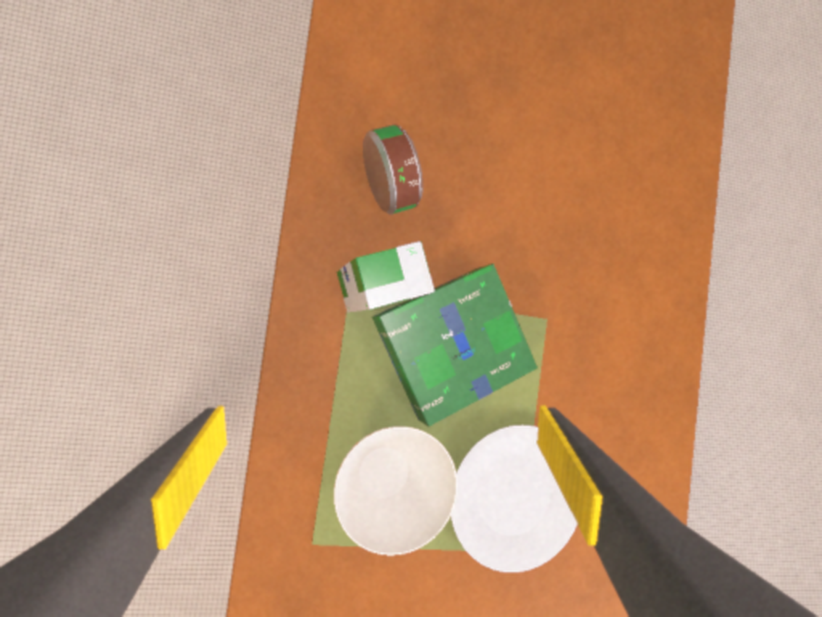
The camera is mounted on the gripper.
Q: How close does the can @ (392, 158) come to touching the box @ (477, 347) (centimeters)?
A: 8.6 cm
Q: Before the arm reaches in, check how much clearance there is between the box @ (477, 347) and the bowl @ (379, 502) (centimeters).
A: 1.0 cm
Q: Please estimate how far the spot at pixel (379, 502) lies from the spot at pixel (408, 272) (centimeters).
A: 26.5 cm
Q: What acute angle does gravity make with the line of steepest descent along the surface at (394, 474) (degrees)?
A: 90°
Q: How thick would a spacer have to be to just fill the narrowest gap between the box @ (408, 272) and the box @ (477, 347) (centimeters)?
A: 0.6 cm
